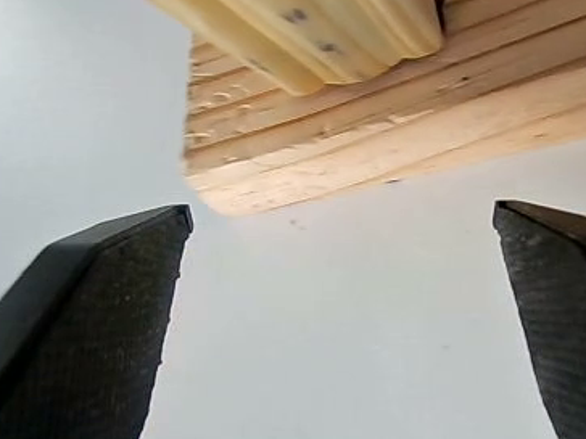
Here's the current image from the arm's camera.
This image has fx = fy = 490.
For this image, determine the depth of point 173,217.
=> It's 9.5 centimeters away.
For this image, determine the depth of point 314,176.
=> It's 12.9 centimeters away.
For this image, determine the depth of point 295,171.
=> It's 12.8 centimeters away.
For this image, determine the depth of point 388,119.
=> It's 11.3 centimeters away.
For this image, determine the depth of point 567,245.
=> It's 6.9 centimeters away.
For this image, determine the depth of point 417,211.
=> It's 12.1 centimeters away.
